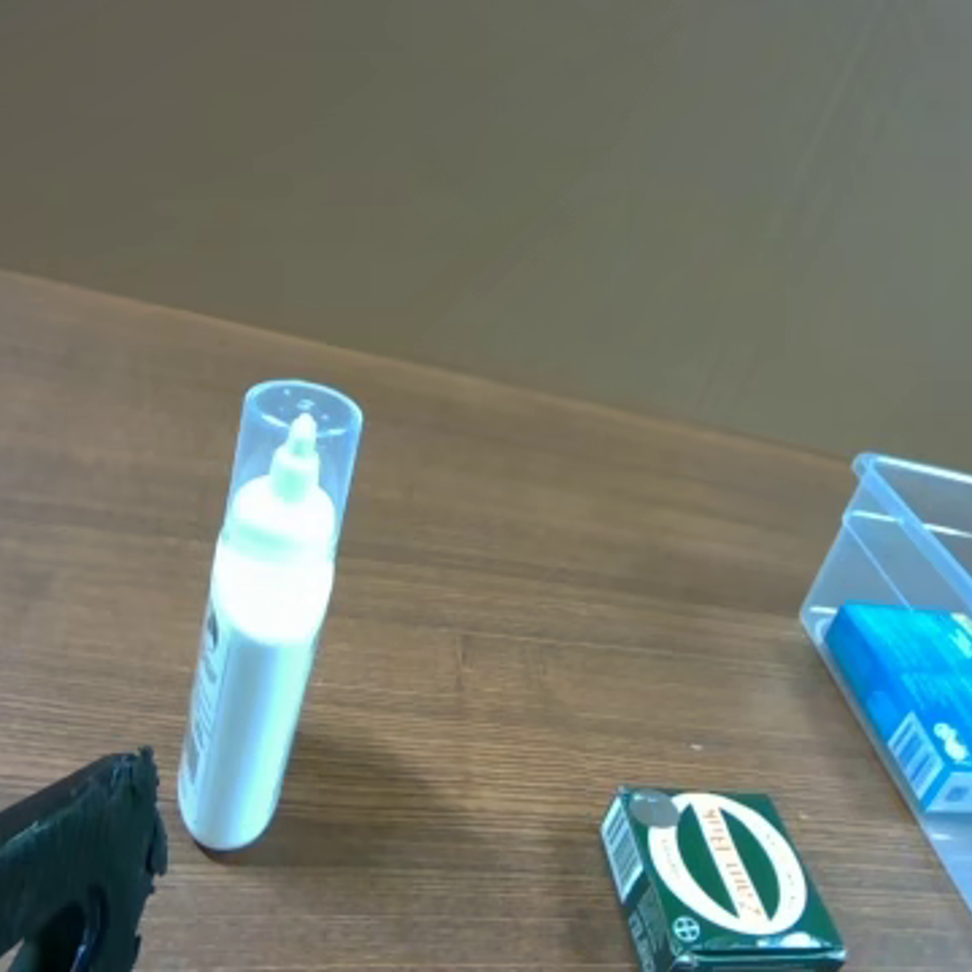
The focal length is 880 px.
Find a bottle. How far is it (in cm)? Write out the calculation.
Pixel: (271, 589)
Edge pixels: (208, 606), (319, 626)
Size in the image = √((319 - 208)² + (626 - 606)²) = 113 px
Real size ≈ 2.8 cm
Distance from the camera = focal length × real size / size in the image = 880 × 2.8 / 113 = 21.8 cm
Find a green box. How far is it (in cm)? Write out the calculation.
Pixel: (714, 889)
Edge pixels: (614, 878), (808, 878)
Size in the image = 808 - 614 = 194 px
Real size ≈ 6.5 cm
Distance from the camera = focal length × real size / size in the image = 880 × 6.5 / 194 = 29.5 cm
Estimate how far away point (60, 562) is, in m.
0.34
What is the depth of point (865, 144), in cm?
57.5
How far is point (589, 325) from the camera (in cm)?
61.7
